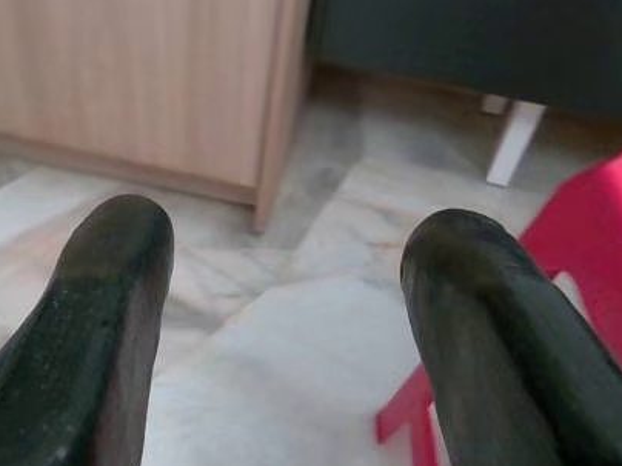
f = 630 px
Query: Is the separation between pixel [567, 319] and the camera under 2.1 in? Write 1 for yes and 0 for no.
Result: 0
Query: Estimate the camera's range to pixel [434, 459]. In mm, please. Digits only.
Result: 587
